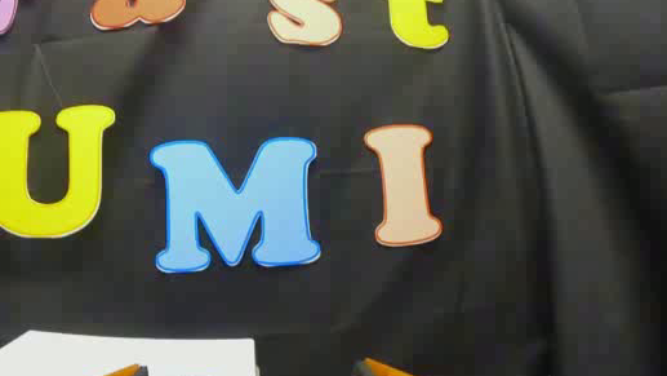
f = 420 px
What's the depth to the spot at [391, 106]? Reply in plain English.
Roughly 92.7 cm.
camera to the spot at [470, 22] distance pls
Reply in plain English.
103.3 cm from the camera.
From where this photo was taken, how far away is the spot at [114, 3]? Reply in plain English.
Depth: 77.8 cm.
What's the z-distance of the spot at [538, 87] from the camera? Reply in plain English.
Close to 90.1 cm.
Can you measure the spot at [111, 340] to the spot at [528, 171]? Reply in plain English.
I get 96.5 cm.
Given the spot at [111, 340] and the spot at [528, 171], return the one closer to the camera. Reply in plain English.
the spot at [111, 340]
How far away does the spot at [203, 36] sit from the point where this was shot? Reply in plain English.
The depth is 83.5 cm.
